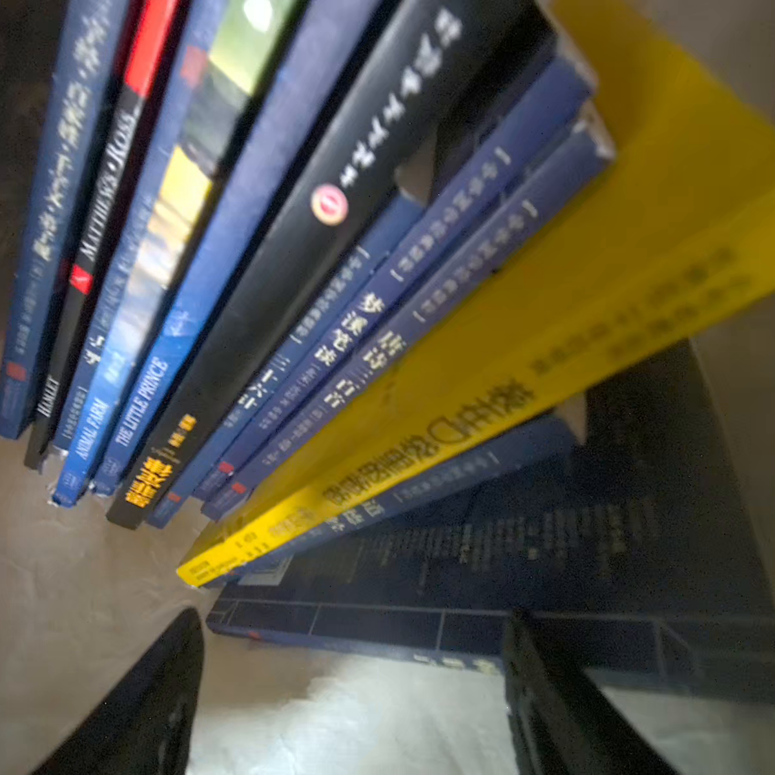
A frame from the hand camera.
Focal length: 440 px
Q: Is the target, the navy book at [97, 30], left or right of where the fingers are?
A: left
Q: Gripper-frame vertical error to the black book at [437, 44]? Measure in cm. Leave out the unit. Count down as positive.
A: -10.0
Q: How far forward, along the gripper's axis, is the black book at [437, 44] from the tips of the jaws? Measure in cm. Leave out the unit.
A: 1.2
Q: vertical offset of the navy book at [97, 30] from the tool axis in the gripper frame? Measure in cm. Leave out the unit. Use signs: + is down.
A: -10.4
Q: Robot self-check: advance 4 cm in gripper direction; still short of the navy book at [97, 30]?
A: no
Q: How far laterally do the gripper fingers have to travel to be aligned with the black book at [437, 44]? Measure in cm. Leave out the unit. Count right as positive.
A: +1.1
